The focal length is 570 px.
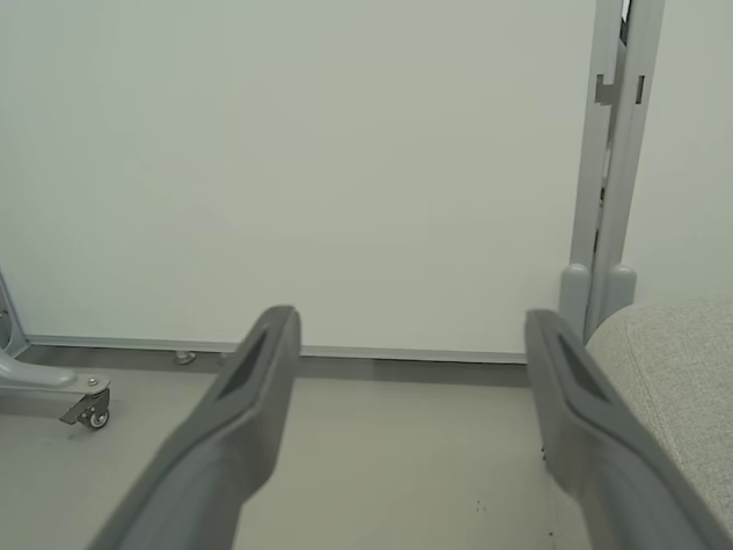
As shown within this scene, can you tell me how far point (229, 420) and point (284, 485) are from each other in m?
0.754

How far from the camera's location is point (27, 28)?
805 millimetres

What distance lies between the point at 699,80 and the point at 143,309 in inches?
35.78

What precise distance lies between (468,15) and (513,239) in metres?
0.312

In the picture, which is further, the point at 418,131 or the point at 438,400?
the point at 438,400

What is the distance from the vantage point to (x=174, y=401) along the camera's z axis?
0.972m

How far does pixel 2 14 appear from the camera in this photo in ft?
2.629

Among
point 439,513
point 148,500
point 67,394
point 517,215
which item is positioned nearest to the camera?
point 148,500

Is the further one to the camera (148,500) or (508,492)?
(508,492)

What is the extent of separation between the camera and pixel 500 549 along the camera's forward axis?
669mm

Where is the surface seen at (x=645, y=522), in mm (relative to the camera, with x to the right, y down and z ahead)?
(33, 29, 64)

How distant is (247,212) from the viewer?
877 millimetres

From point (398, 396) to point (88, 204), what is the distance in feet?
1.927

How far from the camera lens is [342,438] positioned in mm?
863

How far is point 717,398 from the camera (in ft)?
1.208

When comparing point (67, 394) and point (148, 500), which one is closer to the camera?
point (148, 500)

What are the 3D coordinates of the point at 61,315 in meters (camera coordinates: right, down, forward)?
(-0.538, 0.072, 1.017)

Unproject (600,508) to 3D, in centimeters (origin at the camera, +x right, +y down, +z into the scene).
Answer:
(3.0, 3.0, 7.2)

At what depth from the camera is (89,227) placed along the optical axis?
0.930 m

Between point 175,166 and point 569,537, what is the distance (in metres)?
0.717

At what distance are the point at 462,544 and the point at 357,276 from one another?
411mm

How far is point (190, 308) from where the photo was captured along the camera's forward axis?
96.8cm

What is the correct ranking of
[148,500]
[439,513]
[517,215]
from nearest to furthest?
[148,500], [439,513], [517,215]
